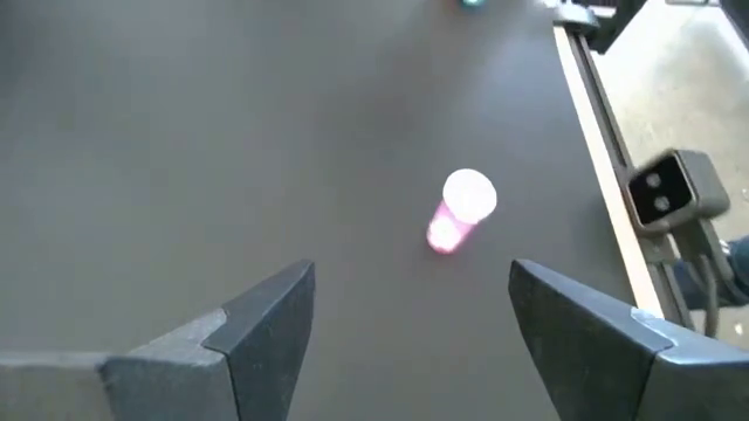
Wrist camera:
1. what sideways move puts the gripper in line with the white cap, in millimetres? Answer in JSON. Count right as positive.
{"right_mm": 39}
2. How much more must the gripper move forward for its fingers to be level with the white cap, in millimetres? Answer in JSON.
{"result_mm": 98}
